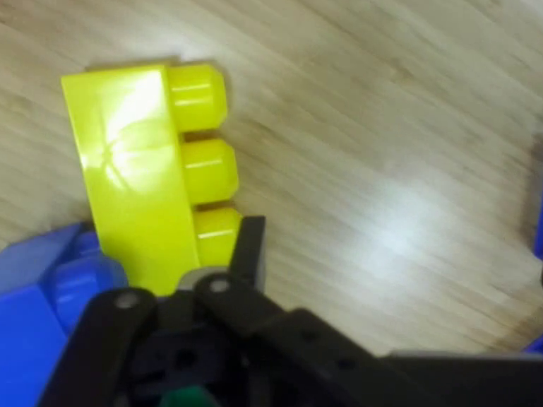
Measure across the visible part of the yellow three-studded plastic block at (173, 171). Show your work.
True span ≈ 5.7 cm
Edges: (86, 191), (235, 157)
Apparent span = sqrt((235 - 86)^2 + (191 - 157)^2) = 153 px
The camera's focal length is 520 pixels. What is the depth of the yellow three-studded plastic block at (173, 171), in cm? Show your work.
Depth = focal length * true span / apparent span = 520 * 5.7 / 153 = 19.4 cm
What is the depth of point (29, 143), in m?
0.219
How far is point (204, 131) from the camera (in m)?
0.226
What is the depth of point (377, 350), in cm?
27.3
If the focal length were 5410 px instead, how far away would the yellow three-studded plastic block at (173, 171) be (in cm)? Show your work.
Depth = focal length * true span / apparent span = 5410 * 5.7 / 153 = 201.5 cm
